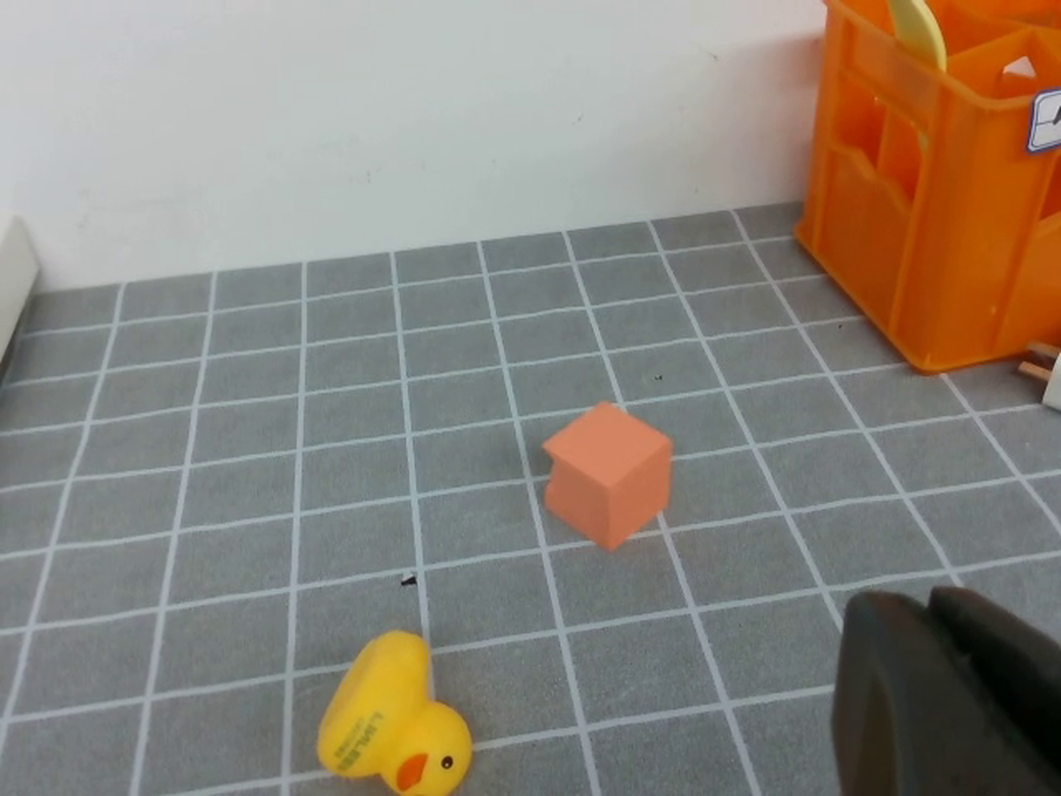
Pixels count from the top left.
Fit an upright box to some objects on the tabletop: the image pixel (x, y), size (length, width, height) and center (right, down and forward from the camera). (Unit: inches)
orange cube: [610, 476], [1.4, 1.4, 1.5], [1.2, 1.3, 15.6] in

